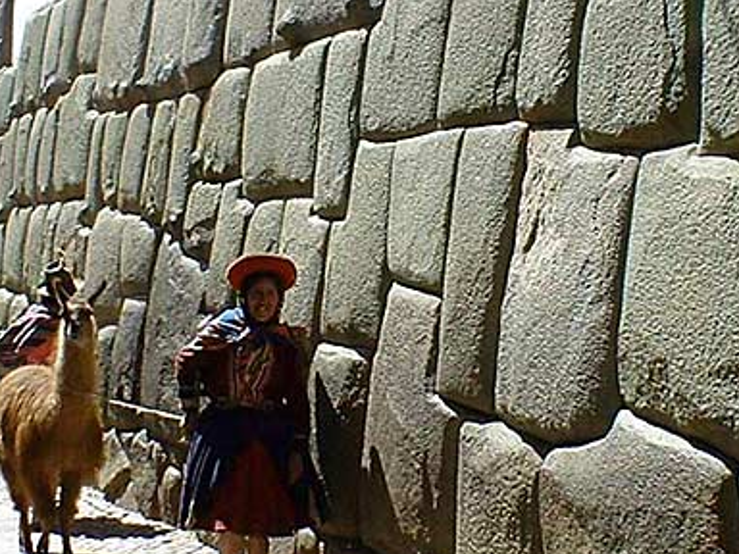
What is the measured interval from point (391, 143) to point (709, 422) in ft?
7.14

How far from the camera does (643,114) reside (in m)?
4.27

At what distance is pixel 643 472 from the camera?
13.8 ft

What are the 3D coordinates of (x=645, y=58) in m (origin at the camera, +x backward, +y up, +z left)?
(-4.28, 0.50, -0.63)

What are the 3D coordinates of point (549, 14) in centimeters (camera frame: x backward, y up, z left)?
(-483, 67, -46)

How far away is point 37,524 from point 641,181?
436cm

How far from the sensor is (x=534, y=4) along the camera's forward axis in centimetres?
493

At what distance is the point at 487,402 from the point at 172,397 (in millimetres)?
3075

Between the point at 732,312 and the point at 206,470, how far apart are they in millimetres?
2628

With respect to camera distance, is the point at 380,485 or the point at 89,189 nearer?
the point at 380,485

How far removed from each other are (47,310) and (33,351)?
0.22 meters

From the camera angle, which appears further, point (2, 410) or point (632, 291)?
point (2, 410)

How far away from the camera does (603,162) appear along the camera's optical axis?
448 centimetres

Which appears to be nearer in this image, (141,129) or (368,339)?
(368,339)

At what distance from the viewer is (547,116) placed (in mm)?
4829

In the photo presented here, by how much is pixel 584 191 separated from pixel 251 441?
1921 mm

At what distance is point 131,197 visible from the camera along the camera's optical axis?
8.84 m

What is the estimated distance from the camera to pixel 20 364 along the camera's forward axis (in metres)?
9.04

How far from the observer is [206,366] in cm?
615

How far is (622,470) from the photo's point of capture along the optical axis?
4304 mm

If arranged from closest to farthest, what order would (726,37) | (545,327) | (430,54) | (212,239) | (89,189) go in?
1. (726,37)
2. (545,327)
3. (430,54)
4. (212,239)
5. (89,189)

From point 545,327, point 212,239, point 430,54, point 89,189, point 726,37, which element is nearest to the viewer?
point 726,37

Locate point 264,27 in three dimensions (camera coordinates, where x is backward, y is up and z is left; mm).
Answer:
(-7303, 966, 406)
